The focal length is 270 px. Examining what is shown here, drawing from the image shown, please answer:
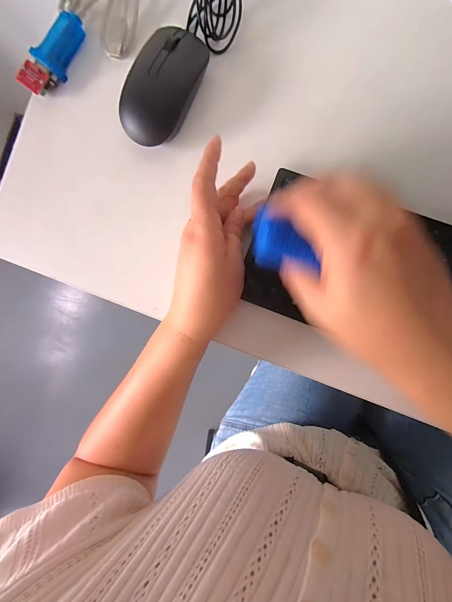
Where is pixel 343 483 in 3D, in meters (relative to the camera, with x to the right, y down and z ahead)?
(0.146, 0.227, 0.319)

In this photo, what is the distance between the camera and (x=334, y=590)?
0.158m

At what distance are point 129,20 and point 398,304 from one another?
0.371m

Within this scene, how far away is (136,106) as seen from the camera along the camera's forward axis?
266 millimetres

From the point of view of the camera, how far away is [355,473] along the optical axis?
33.3cm

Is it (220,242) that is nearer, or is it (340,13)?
(220,242)

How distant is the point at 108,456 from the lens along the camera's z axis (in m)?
0.260

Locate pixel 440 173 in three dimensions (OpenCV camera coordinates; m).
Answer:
(0.203, -0.119, 0.257)

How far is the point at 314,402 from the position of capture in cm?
43.7

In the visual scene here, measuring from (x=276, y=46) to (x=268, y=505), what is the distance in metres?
0.423

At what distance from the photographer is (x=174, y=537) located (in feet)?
0.596

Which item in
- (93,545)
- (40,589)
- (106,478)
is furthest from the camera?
(106,478)

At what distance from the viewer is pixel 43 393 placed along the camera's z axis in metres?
1.695

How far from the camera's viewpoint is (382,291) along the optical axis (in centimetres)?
13.5

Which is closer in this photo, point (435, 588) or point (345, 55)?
point (435, 588)

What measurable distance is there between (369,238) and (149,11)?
34.7 centimetres

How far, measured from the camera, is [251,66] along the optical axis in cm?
28.5

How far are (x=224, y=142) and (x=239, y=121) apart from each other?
2.9cm

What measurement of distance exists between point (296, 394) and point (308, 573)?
11.43 inches

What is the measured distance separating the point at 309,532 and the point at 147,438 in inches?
6.57

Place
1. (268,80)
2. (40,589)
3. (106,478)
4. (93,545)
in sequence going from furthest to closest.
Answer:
(268,80) → (106,478) → (93,545) → (40,589)

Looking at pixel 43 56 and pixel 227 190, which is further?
pixel 43 56

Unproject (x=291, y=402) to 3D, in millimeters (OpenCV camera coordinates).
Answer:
(111, 174, 443)
